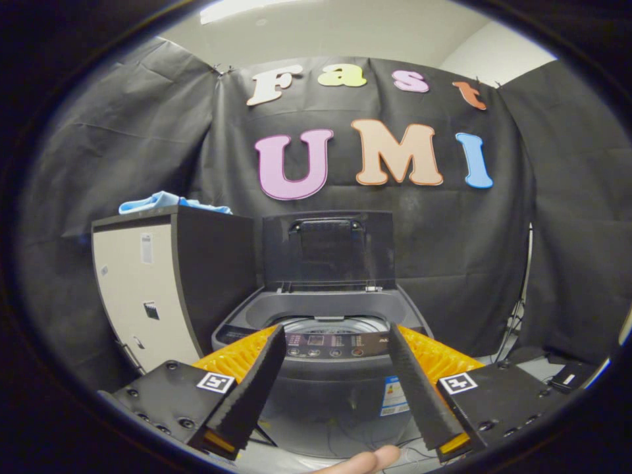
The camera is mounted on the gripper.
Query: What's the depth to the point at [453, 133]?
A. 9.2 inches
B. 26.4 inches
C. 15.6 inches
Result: B.
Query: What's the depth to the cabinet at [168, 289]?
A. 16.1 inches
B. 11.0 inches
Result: B.
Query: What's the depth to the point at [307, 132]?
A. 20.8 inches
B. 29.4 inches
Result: B.
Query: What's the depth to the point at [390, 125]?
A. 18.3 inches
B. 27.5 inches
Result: B.
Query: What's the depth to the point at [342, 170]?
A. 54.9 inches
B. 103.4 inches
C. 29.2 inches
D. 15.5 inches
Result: C.
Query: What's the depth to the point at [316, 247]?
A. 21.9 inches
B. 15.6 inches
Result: A.
